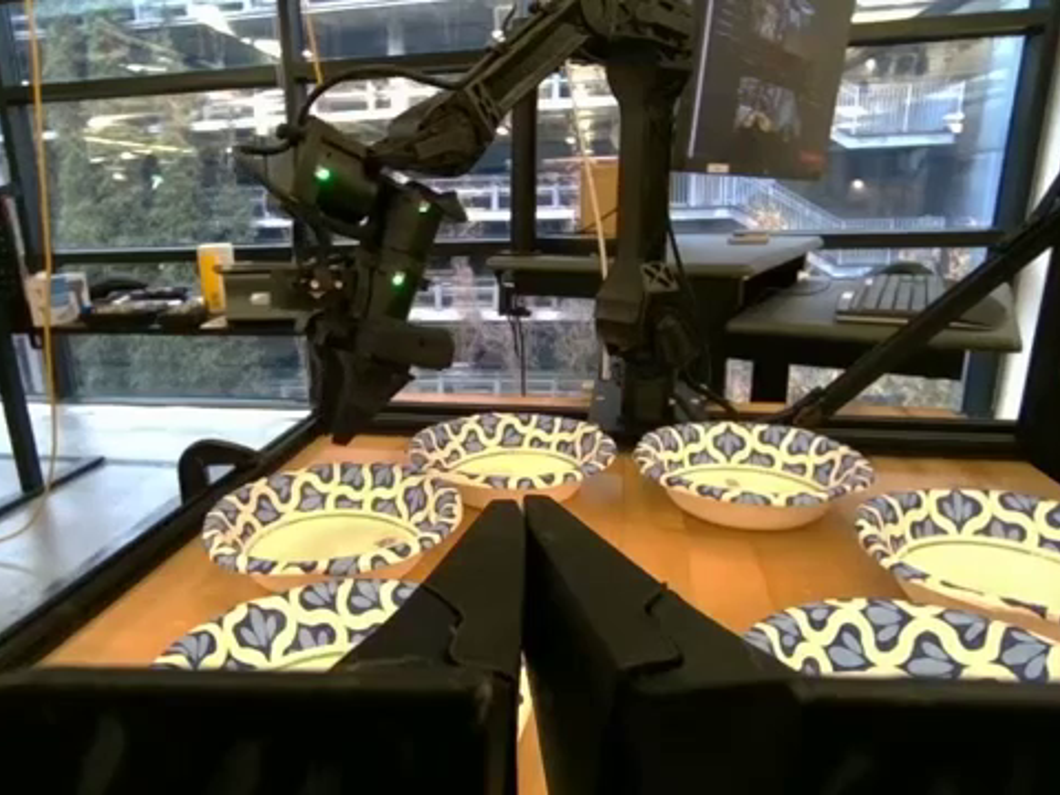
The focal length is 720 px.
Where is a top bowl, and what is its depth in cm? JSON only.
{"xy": [509, 456], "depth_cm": 70.3}
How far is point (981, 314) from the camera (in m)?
0.971
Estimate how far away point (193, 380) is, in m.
3.506
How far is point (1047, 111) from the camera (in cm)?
269.5
